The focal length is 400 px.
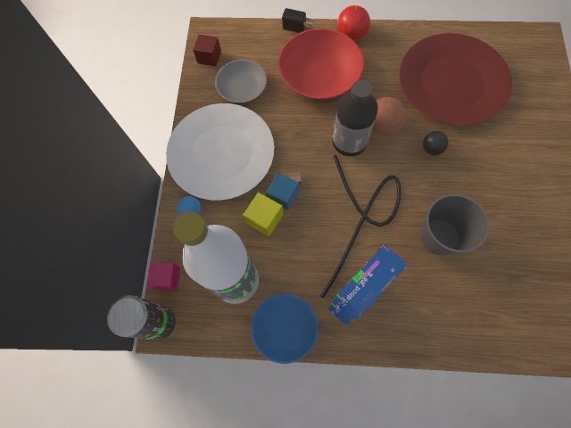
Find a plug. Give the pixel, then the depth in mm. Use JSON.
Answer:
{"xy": [295, 20], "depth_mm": 801}

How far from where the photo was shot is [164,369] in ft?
4.797

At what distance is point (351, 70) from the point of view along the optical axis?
0.777 metres

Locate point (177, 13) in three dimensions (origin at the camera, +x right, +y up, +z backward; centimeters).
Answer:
(-54.0, 99.7, -200.8)

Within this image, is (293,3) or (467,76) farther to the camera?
(293,3)

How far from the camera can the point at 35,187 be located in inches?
36.23

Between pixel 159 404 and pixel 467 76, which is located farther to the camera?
pixel 159 404

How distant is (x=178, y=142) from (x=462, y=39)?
1.920 ft

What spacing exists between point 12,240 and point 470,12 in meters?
2.102

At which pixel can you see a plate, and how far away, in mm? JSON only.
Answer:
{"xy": [219, 152], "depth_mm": 743}

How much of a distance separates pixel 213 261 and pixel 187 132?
380 mm

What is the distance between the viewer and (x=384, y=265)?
0.488 metres

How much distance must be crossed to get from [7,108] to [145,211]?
2.511ft

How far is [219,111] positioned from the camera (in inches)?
29.96

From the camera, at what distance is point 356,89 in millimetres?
598

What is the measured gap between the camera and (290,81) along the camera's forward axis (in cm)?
77.0

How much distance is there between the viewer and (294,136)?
0.752 m

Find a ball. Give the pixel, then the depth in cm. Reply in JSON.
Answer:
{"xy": [435, 143], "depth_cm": 69.4}

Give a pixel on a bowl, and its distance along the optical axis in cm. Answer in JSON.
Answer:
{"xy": [284, 328], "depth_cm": 63.6}

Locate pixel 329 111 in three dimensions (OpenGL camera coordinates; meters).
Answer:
(0.084, 0.196, -0.768)

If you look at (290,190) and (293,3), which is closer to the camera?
(290,190)
